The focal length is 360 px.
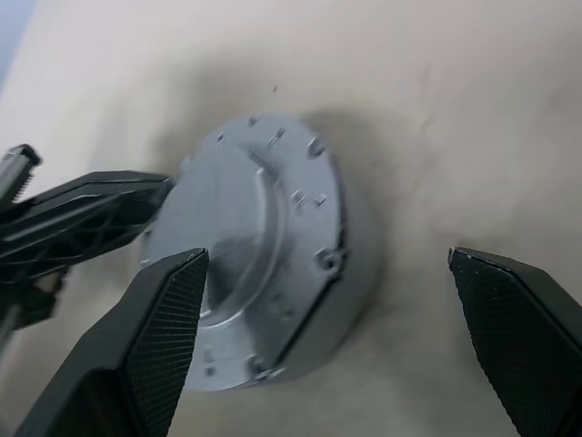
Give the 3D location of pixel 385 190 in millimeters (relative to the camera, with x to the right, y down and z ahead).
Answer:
(34, -9, 123)

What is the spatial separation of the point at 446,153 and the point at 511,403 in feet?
0.236

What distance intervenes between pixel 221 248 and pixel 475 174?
0.079 m

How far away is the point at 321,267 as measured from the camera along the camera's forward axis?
9.0 centimetres

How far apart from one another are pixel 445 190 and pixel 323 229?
4.5 centimetres

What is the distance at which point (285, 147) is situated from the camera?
0.363ft

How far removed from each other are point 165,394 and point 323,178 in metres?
0.063

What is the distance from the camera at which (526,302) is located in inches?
2.70

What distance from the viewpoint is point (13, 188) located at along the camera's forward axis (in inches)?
6.36

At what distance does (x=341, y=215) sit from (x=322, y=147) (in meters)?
0.026

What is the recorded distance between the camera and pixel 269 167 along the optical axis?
112 mm

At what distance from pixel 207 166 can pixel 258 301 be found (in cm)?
5.3

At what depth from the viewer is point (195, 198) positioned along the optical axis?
126 millimetres

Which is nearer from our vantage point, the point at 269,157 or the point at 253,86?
the point at 269,157

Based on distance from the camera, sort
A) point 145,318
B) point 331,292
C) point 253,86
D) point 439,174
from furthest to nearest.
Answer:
1. point 253,86
2. point 439,174
3. point 331,292
4. point 145,318

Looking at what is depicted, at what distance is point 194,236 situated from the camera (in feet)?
0.394

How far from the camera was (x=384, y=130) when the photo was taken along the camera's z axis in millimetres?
130

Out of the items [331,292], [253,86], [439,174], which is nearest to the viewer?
[331,292]

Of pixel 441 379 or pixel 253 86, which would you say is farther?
pixel 253 86

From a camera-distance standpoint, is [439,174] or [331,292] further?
[439,174]

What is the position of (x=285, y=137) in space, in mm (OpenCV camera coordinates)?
(0, -25, 112)

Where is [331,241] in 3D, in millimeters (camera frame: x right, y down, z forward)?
(11, 6, 90)

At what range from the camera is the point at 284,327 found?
9.2 cm
